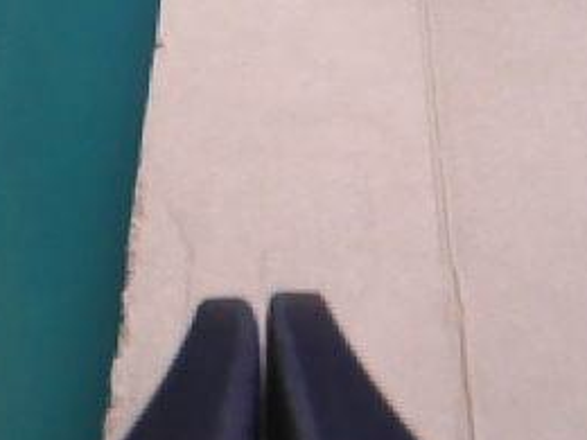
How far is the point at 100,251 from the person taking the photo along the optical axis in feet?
1.209

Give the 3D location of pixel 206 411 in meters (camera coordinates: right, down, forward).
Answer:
(-0.007, 0.015, 0.093)

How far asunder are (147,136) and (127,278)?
5.9 centimetres

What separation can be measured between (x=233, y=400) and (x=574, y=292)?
268mm

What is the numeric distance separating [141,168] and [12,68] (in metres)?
0.078

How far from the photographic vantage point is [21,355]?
350 mm

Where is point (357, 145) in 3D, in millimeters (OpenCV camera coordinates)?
(22, -26, 384)

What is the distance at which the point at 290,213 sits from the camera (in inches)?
14.55

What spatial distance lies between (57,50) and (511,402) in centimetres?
21.3

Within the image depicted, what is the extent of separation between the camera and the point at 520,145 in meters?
0.380

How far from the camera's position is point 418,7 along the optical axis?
419 mm

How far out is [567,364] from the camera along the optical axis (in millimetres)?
334

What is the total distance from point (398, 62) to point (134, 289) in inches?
5.12

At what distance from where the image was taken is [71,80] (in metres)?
0.413

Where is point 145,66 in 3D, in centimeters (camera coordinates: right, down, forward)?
(-5.6, -5.8, 41.4)

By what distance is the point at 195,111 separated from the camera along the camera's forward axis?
39.6 cm

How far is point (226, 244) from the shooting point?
364 millimetres
